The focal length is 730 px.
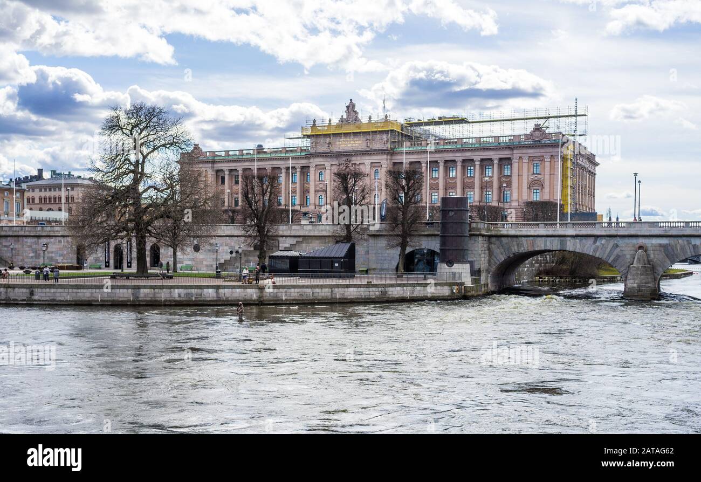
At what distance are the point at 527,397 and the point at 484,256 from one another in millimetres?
43802

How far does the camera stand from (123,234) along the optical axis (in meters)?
63.7

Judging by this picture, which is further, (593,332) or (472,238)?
(472,238)

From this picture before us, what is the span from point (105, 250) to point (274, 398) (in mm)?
45868

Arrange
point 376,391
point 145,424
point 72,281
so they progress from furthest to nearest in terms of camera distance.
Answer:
point 72,281
point 376,391
point 145,424

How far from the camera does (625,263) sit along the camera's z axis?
61.7 meters

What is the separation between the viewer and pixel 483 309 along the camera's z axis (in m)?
51.5

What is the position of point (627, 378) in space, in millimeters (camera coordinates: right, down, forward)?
(10249, 5090, 27016)

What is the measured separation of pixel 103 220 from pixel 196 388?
37.2 m

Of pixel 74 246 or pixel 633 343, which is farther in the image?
pixel 74 246

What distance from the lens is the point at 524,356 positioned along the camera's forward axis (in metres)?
32.1

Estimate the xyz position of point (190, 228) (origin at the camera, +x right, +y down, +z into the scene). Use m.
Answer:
(-12.87, -1.02, 58.69)

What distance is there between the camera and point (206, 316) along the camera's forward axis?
46.1 metres

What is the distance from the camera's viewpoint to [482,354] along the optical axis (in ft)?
105

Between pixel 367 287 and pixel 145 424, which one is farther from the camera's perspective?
pixel 367 287

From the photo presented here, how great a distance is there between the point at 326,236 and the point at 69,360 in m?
47.0

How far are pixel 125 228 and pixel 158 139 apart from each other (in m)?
8.76

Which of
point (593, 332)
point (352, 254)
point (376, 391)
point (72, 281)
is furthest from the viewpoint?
point (352, 254)

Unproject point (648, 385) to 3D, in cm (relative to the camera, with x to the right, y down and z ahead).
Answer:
(1047, 509, 2569)

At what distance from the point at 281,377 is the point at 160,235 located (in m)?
35.0

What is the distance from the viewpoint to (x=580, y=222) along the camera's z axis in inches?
2532
